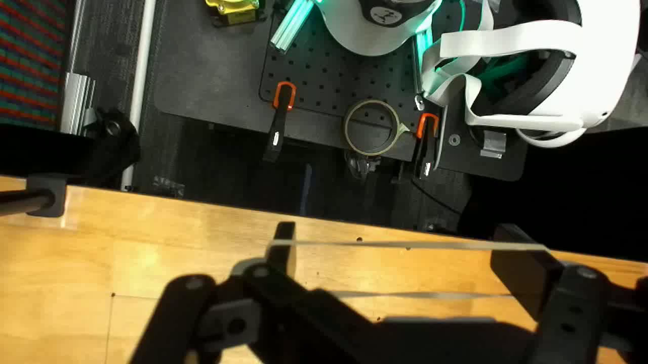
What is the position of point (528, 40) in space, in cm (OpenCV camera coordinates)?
(21.6, -15.3, 39.6)

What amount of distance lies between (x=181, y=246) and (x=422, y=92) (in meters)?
0.43

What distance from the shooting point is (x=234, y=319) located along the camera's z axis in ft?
0.37

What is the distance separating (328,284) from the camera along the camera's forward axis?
0.56 meters

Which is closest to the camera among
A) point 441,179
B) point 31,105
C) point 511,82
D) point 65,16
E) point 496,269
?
point 496,269

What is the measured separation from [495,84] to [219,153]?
1.05 metres

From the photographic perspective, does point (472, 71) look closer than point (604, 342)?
No

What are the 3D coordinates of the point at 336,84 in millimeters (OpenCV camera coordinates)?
(16, -150, 561)

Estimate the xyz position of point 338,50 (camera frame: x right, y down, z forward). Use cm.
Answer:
(1.8, -20.0, 55.9)

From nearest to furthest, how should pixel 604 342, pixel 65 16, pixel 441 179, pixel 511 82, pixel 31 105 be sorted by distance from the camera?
pixel 604 342 < pixel 511 82 < pixel 31 105 < pixel 65 16 < pixel 441 179

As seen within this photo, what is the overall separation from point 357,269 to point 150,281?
29.7 centimetres

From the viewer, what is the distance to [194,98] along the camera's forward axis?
537mm

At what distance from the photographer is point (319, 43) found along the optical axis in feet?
1.82

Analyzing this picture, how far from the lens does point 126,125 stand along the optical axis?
1266mm

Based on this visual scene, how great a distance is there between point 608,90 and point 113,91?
54.90 inches

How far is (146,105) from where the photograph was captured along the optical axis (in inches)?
52.71

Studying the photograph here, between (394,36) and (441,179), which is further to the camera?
(441,179)

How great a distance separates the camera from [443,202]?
4.995 feet

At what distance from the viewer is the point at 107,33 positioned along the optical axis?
128.6 centimetres

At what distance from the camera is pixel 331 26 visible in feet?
1.68

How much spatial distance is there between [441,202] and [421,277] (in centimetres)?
99.7

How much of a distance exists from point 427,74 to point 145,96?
112.4cm
